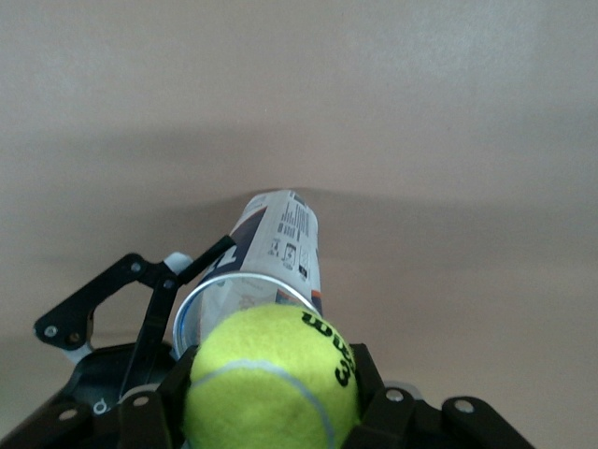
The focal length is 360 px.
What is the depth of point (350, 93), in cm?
33.0
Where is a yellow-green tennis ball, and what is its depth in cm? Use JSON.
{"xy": [275, 385], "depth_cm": 11.7}
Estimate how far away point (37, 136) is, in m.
0.352
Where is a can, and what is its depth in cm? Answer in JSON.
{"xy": [271, 266], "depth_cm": 18.5}
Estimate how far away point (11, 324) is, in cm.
42.9
